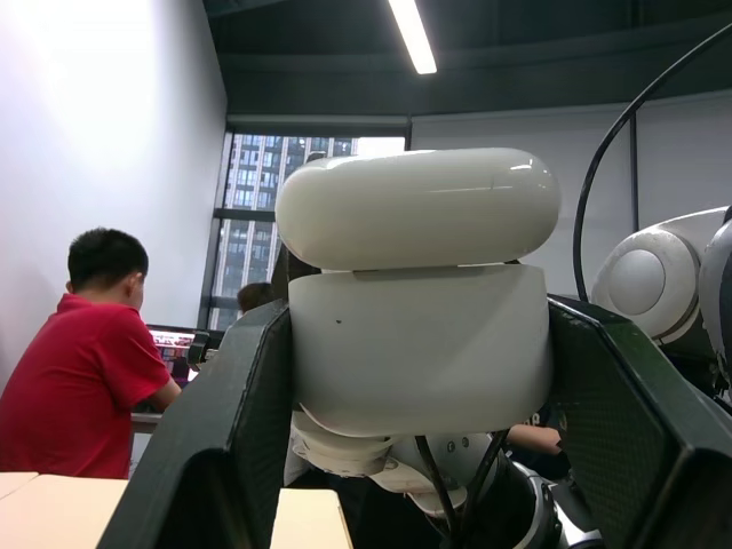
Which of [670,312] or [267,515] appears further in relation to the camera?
[670,312]

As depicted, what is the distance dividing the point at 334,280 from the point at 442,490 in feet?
0.614

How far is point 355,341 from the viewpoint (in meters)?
0.086

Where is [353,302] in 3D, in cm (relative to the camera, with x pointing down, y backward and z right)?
(0.5, -8.7, -0.2)

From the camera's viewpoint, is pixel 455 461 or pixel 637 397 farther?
pixel 455 461

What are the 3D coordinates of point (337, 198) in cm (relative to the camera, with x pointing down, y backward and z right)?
(-1.4, -7.9, -0.4)

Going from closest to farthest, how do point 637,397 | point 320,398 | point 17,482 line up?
point 637,397 < point 320,398 < point 17,482

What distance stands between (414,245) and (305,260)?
21mm

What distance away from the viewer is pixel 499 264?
0.291 ft

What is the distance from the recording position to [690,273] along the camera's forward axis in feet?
0.814

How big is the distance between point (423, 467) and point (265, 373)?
190mm

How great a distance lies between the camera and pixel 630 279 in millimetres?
274

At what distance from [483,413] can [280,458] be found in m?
0.037

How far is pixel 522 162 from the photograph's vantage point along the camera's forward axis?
8.0cm

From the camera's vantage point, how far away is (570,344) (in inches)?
3.25

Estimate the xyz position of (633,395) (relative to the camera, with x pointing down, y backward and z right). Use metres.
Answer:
(0.017, -0.064, 0.039)

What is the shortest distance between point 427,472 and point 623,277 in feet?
0.561

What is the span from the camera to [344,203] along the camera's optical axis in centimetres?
7.9

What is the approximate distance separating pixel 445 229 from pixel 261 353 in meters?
0.038

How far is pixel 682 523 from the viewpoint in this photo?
6.1cm

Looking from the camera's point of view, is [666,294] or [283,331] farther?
[666,294]

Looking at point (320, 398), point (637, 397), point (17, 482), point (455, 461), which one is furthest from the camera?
point (17, 482)

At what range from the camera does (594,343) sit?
75 millimetres
